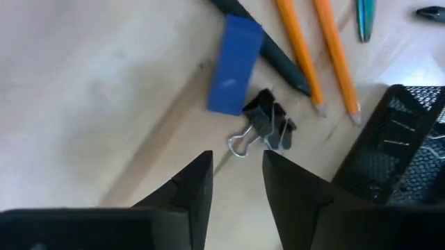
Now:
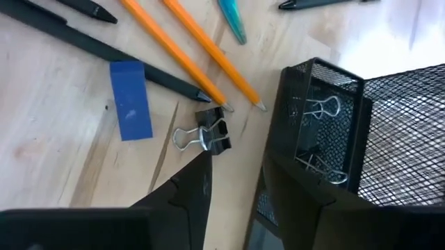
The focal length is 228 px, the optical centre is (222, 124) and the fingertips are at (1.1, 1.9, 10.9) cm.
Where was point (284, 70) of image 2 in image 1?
[393, 87]
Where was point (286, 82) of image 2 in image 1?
[391, 101]
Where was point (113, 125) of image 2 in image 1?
[201, 88]
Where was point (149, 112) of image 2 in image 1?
[246, 88]
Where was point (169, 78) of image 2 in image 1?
[279, 55]
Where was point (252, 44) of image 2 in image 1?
[371, 46]
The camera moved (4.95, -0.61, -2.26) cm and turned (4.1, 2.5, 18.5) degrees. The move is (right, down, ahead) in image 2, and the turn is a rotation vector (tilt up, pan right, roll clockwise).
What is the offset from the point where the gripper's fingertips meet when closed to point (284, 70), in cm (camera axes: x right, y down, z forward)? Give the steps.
Same point in image 1: (393, 87)
Lens distortion: small
Corrected for the turn = (393, 87) rotated by (-4.1, -2.5, -18.5) degrees = (359, 56)
Disparity in x = 359 - 284 = 75 px
Pixels from centre = 359 - 222 = 137 px
Depth = (focal length × move right - pixels from centre × move ahead) / disparity = (228 × 4.95 - 137 × (-2.26)) / 75 = (1128.6 - (-309.62)) / 75 = 1438.22 / 75 = 19.2 cm
Right of the camera = (x - centre x) × depth / focal length = (284 - 222) × 19.2 / 228 = 5.2 cm
Down from the camera = (y - centre y) × depth / focal length = (70 - 124) × 19.2 / 228 = -4.5 cm
Offset = (right, down, depth) - fingertips = (5.2, -4.5, 19.2) - (1.1, 1.9, 10.9) = (4.1, -6.4, 8.3) cm
Between the fingers? no
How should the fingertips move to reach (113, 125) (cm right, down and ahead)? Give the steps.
Same point in image 1: (201, 88)
Lens distortion: small
Corrected for the turn = (201, 88) rotated by (-4.1, -2.5, -18.5) degrees = (184, 114)
Disparity in x = 184 - 113 = 71 px
Pixels from centre = 184 - 222 = -38 px
Depth = (focal length × move right - pixels from centre × move ahead) / disparity = (228 × 4.95 - (-38) × (-2.26)) / 71 = (1128.6 - 85.88) / 71 = 1042.72 / 71 = 14.7 cm
Right of the camera = (x - centre x) × depth / focal length = (113 - 222) × 14.7 / 228 = -7.0 cm
Down from the camera = (y - centre y) × depth / focal length = (125 - 124) × 14.7 / 228 = 0.1 cm
Offset = (right, down, depth) - fingertips = (-7.0, 0.1, 14.7) - (1.1, 1.9, 10.9) = (-8.1, -1.8, 3.8) cm
Between the fingers? no
